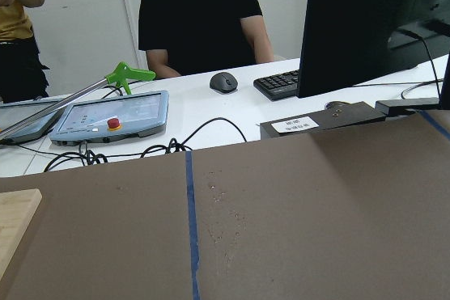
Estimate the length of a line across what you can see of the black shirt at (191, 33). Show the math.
True size: about 41.8 cm
Endpoints: (139, 33), (243, 33)
Size in the image = 243 - 139 = 104 px
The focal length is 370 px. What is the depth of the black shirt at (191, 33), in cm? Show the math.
Depth = focal length * true size / size in the image = 370 * 41.8 / 104 = 148.7 cm
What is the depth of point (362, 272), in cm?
38.9
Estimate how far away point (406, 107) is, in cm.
78.6
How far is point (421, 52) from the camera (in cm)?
71.9
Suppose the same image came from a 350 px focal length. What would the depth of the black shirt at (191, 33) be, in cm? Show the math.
Depth = focal length * true size / size in the image = 350 * 41.8 / 104 = 140.7 cm
